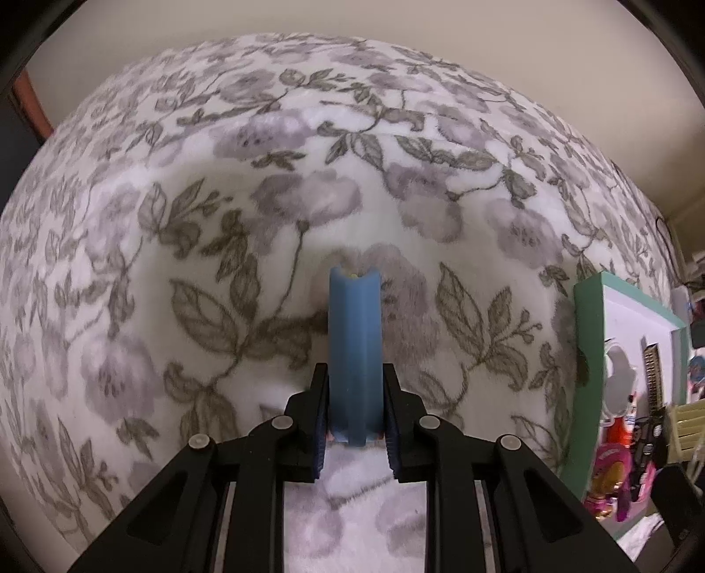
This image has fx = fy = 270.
Input: Depth to the spot at column 347, row 470, please.
Output: 0.115 meters
Input: The spot at column 532, row 130 — depth?
Output: 0.214 meters
Input: Distance from camera: which is greater, the spot at column 196, row 322 or the spot at column 382, row 214?
Output: The spot at column 382, row 214
